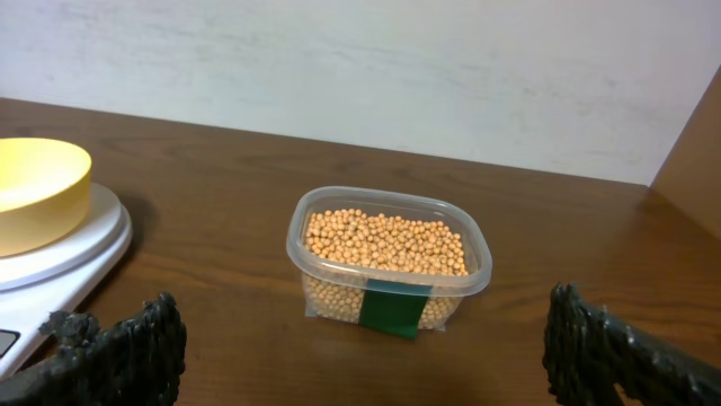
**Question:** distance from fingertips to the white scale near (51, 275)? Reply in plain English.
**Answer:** The separation between the fingertips and the white scale measures 28.2 cm.

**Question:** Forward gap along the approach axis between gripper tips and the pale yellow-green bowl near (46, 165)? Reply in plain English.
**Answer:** Projected onto the approach axis, the distance from the fingertips to the pale yellow-green bowl comes to 22.4 cm.

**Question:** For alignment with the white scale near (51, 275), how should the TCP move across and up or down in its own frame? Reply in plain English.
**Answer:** Aligning the claw with the white scale near (51, 275) in the tool frame takes 22.5 cm to the left and 8.9 cm down.

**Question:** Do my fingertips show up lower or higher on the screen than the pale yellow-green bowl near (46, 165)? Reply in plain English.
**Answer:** The fingertips are lower in the photo.

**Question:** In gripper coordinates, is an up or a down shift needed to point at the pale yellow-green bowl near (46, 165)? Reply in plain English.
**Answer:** To aim directly at the pale yellow-green bowl near (46, 165), the end effector must shift, in its own frame, down.

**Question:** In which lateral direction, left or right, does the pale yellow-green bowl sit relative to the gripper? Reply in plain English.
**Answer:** Relative to the gripper, the pale yellow-green bowl is on the left.

